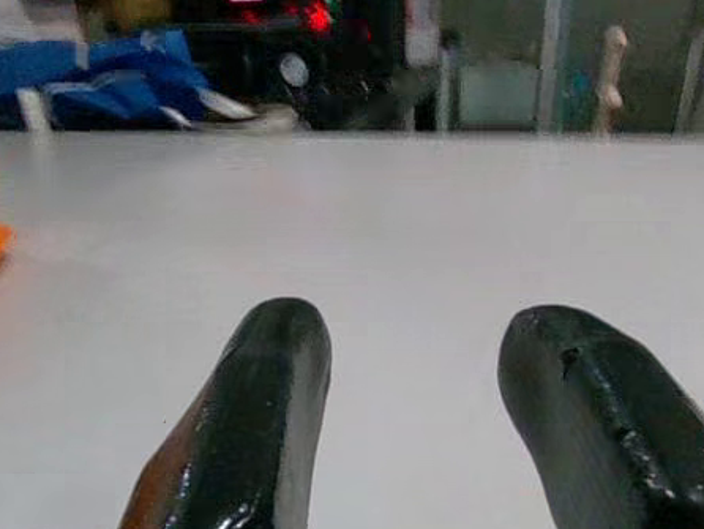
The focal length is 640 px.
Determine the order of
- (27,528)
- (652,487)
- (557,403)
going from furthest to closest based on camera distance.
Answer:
1. (27,528)
2. (557,403)
3. (652,487)

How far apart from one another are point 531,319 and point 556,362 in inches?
0.55

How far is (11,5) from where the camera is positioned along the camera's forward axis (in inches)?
42.82

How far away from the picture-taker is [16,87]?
911 mm

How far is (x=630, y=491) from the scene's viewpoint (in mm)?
62

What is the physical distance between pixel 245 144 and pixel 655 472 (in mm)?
751

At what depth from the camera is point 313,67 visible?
1.104 m

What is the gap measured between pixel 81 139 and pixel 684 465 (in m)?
0.899

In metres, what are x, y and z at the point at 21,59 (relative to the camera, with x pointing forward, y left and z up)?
(0.918, 0.461, 0.285)

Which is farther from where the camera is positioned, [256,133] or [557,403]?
[256,133]

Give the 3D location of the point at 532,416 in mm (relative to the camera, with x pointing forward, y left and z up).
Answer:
(92, -26, -22)

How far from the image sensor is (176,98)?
0.938m

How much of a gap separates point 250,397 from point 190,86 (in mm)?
938

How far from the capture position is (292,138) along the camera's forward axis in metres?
0.798

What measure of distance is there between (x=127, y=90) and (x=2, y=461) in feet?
2.558

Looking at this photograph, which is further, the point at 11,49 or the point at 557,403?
the point at 11,49

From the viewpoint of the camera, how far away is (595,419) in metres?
0.070

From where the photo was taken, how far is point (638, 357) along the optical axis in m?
0.076

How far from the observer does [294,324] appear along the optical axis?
0.092 metres

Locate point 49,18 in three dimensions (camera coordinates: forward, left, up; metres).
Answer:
(1.162, 0.532, 0.433)

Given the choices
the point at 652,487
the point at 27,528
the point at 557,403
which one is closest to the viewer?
the point at 652,487

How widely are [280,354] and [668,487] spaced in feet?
0.147
